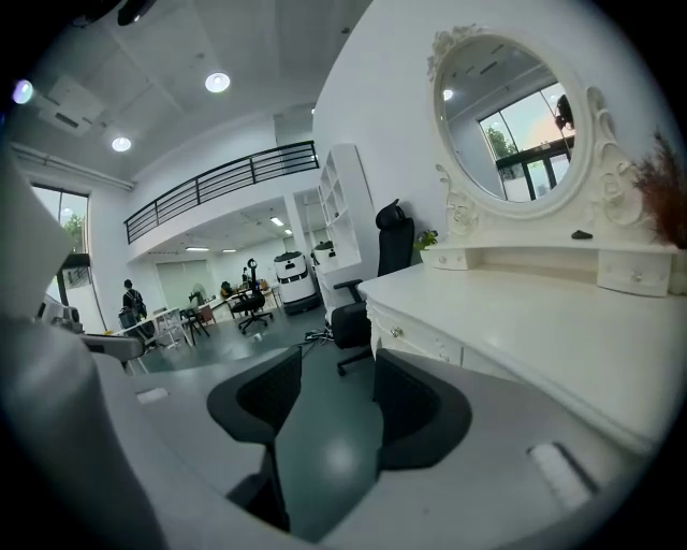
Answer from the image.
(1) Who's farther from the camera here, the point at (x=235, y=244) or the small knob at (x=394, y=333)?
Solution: The point at (x=235, y=244).
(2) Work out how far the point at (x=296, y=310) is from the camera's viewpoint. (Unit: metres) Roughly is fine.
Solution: About 2.70 m.
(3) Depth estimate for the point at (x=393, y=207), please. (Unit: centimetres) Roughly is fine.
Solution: About 93 cm.
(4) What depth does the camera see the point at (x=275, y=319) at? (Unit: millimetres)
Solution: About 2662 mm.
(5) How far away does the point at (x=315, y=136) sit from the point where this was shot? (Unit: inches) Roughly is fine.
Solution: About 116 in.
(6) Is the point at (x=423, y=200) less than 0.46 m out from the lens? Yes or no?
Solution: No.
